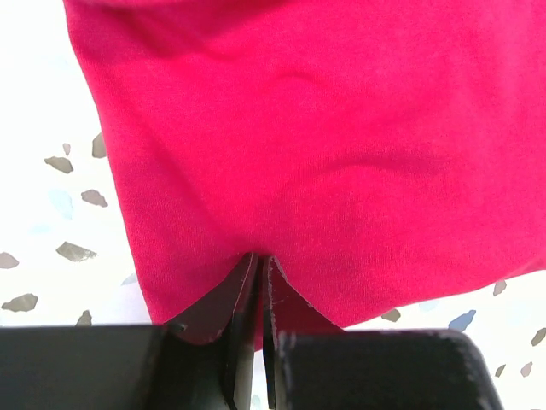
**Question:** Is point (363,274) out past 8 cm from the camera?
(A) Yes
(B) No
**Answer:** A

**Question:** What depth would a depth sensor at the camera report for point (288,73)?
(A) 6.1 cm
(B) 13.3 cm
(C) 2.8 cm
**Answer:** B

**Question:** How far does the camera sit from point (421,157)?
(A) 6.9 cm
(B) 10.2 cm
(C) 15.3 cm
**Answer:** C

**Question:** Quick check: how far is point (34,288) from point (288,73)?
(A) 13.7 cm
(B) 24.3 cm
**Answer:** A

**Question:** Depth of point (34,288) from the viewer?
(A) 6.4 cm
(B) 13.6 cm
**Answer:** B

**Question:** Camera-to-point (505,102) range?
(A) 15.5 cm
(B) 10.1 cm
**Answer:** A

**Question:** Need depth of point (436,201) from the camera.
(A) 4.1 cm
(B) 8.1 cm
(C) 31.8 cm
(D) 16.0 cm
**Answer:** D

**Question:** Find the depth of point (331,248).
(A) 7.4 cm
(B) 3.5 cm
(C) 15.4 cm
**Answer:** C

